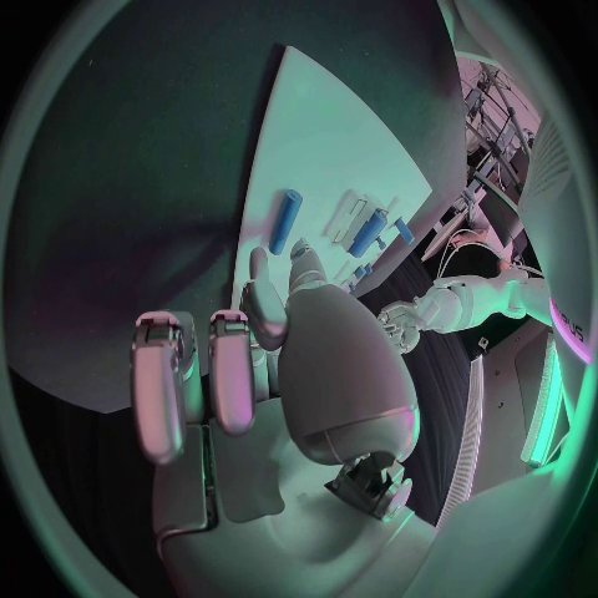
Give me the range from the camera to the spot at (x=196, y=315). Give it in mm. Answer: 188 millimetres
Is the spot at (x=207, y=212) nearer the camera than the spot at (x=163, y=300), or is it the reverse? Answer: the spot at (x=207, y=212)
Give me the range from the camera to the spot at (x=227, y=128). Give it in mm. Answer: 73 millimetres
